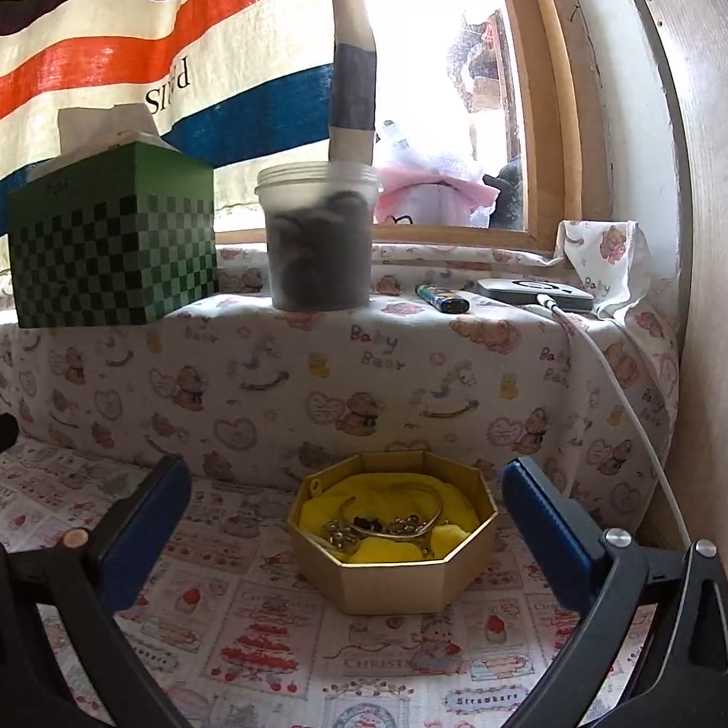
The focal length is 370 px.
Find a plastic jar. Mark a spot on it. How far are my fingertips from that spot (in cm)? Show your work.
Where the fingertips would meet: at (351, 454), depth ~ 12.9 cm
Plastic jar: at (318, 208), depth ~ 23.7 cm
Forward = object depth - fingertip depth = 23.7 - 12.9 = 10.8 cm
Right of the fingertips ~ -2.1 cm
Down from the fingertips ~ -13.5 cm
Straight-line distance = sqrt(forward**2 + right**2 + down**2) = sqrt(10.8**2 + (-2.1)**2 + (-13.5)**2) = 17.4 cm
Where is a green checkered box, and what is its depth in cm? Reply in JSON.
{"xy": [111, 235], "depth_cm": 21.4}
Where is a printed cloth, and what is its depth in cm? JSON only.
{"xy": [231, 631], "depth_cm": 15.1}
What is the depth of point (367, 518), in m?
0.224
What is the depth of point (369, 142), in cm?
24.7
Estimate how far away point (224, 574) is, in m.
0.192
